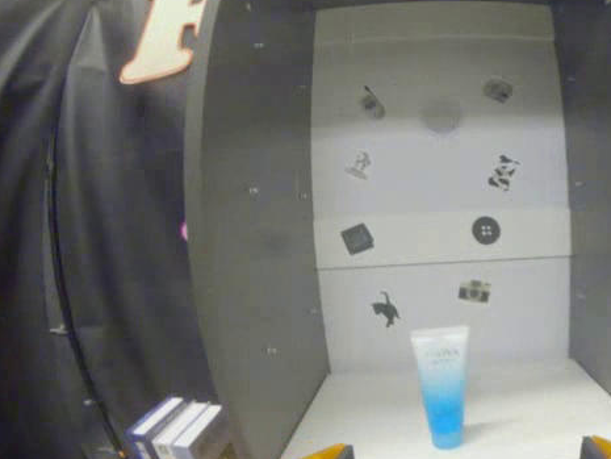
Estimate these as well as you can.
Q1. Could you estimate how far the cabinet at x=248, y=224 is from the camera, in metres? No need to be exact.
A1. 0.40 m

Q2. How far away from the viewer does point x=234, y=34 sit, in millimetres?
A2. 364 mm

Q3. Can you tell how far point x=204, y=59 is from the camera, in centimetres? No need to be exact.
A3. 33 cm

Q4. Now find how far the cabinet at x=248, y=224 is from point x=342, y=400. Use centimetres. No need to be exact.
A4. 27 cm

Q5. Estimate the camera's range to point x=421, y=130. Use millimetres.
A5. 577 mm

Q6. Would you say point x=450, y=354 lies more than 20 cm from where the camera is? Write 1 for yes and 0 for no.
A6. 1

